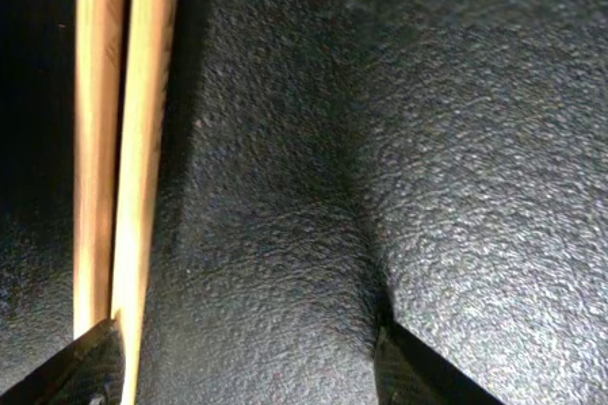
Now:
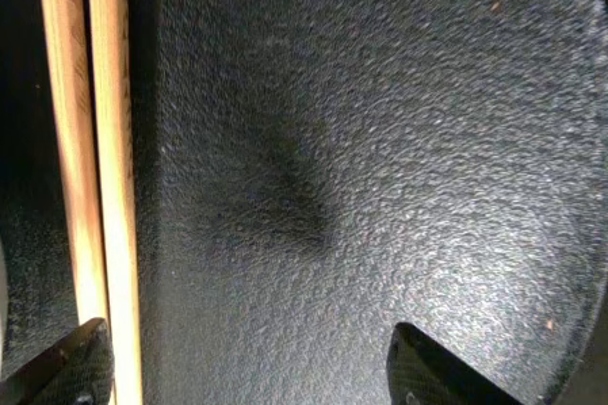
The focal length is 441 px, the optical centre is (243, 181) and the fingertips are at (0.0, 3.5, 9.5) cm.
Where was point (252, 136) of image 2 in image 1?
[309, 122]
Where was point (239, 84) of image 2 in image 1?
[303, 54]
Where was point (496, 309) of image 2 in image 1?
[576, 382]
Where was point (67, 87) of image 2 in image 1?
[95, 26]
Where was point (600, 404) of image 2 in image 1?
out of view
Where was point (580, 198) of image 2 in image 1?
out of view
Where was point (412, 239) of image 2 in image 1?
[486, 278]
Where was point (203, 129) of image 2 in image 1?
[250, 105]
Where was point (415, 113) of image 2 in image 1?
[521, 121]
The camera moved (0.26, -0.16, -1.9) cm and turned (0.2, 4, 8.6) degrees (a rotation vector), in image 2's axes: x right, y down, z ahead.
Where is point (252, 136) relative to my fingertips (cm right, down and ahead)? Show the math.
Match in image 1: (309, 122)
Lens distortion: small
Without the rotation = (309, 122) rotated by (-0.2, -4, -8.6) degrees = (269, 117)
Shift in y = 117 - 136 = -19 px
Pixels from centre = 117 - 181 = -64 px
Depth = (focal length * move down - pixels from centre * move ahead) / shift = (441 * (-0.16) - (-64) * (-1.9)) / (-19) = (-70.56 - 121.6) / (-19) = -192.16 / (-19) = 10.1 cm
Right of the camera = (x - centre x) * depth / focal length = (252 - 243) * 10.1 / 441 = 0.2 cm
Down from the camera = (y - centre y) * depth / focal length = (136 - 181) * 10.1 / 441 = -1.0 cm
From the fingertips = (right, down, depth) - fingertips = (0.2, -1.0, 10.1) - (0.0, 3.5, 9.5) = (0.2, -4.5, 0.6) cm
Between the fingers? no
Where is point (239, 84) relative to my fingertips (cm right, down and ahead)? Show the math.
Match in image 1: (303, 54)
Lens distortion: small
Without the rotation = (303, 54) rotated by (-0.2, -4, -8.6) degrees = (253, 51)
Shift in y = 51 - 84 = -33 px
Pixels from centre = 51 - 181 = -130 px
Depth = (focal length * move down - pixels from centre * move ahead) / shift = (441 * (-0.16) - (-130) * (-1.9)) / (-33) = (-70.56 - 247) / (-33) = -317.56 / (-33) = 9.6 cm
Right of the camera = (x - centre x) * depth / focal length = (239 - 243) * 9.6 / 441 = -0.1 cm
Down from the camera = (y - centre y) * depth / focal length = (84 - 181) * 9.6 / 441 = -2.1 cm
From the fingertips = (right, down, depth) - fingertips = (-0.1, -2.1, 9.6) - (0.0, 3.5, 9.5) = (-0.1, -5.6, 0.1) cm
Between the fingers? no
